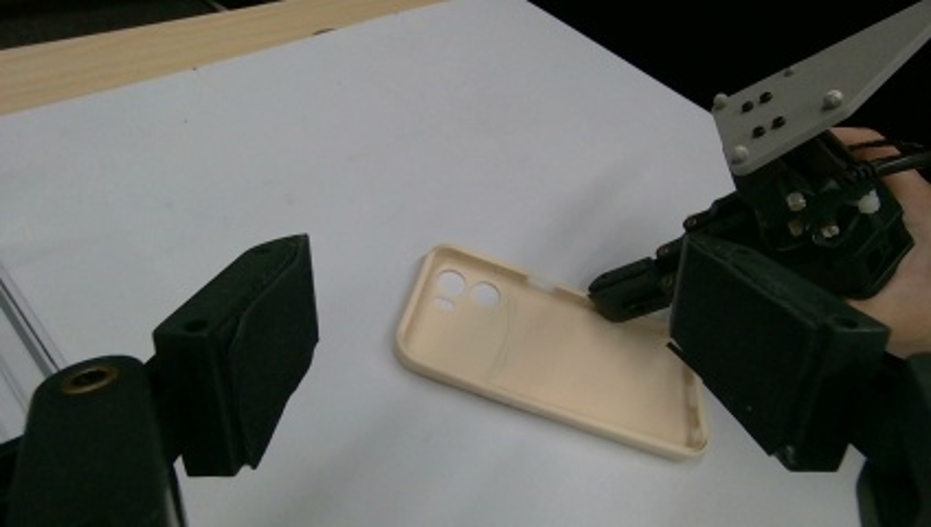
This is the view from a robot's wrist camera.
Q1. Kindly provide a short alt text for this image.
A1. Black robotic grippers around a beige phone case on a white table.

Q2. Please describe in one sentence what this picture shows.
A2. A beige phone case lies on a white tabletop between two black gripper fingers in the foreground, while another black gripper-like device, with a hand partly visible behind it, touches the case's edge from the right.

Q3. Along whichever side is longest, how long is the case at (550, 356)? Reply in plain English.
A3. Tip to tip, the case at (550, 356) measures about 171 mm.

